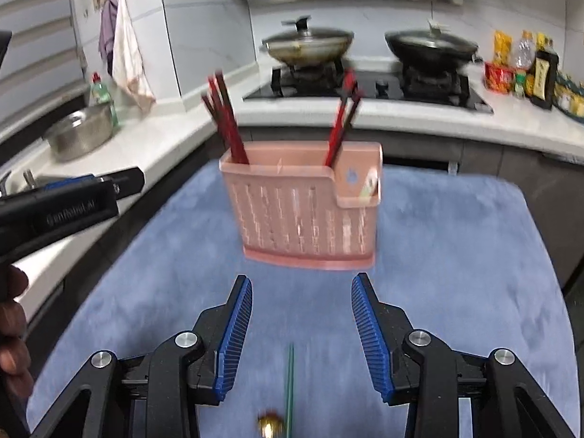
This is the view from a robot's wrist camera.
I'm about to grab the basket. How wide is it? No need to be exact. About 177 mm.
Can you measure the green chopstick at pixel [289, 366] to the basket at pixel [300, 212]? No need to be exact. About 174 mm.
Who's farther from the camera here, the basket or the gold spoon? The basket.
